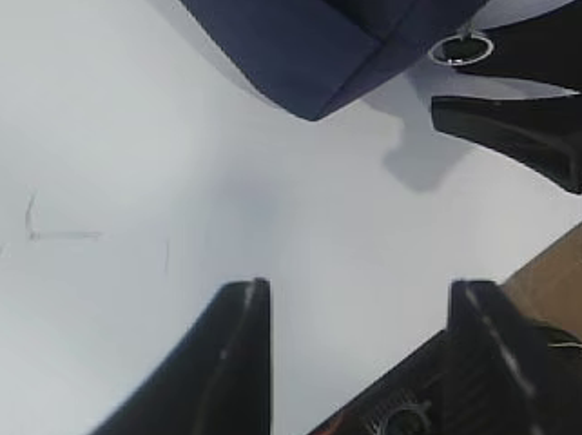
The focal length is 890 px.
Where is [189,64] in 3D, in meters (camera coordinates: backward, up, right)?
(-0.435, 0.075, -0.050)

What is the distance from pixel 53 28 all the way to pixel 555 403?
383 mm

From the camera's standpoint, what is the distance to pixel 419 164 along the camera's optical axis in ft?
1.475

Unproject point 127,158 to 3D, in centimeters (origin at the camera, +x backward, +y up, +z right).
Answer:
(-42.8, 2.8, -7.7)

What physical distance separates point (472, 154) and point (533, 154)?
12.2 centimetres

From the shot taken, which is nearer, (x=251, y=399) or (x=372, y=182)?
(x=251, y=399)

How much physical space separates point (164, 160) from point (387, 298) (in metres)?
0.128

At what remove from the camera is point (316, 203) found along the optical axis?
1.444 feet

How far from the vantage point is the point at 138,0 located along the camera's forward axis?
43.3 centimetres

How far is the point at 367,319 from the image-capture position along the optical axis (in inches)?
17.35

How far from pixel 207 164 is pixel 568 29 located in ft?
0.602

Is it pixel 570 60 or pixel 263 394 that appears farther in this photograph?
pixel 570 60

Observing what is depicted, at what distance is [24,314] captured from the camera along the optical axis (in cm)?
41.8

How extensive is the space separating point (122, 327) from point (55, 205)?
0.064m

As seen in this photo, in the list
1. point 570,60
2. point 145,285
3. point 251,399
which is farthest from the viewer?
point 145,285

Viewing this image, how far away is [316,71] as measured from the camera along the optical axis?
349 mm

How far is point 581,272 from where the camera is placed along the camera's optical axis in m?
1.267

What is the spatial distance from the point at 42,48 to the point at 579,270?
3.297 feet

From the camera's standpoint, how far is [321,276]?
1.439ft

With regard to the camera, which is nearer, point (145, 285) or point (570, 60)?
point (570, 60)

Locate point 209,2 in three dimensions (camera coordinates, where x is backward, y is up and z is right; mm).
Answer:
(-372, 91, -35)

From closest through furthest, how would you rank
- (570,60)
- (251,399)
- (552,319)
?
(251,399) → (570,60) → (552,319)

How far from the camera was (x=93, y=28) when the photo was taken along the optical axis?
0.430m
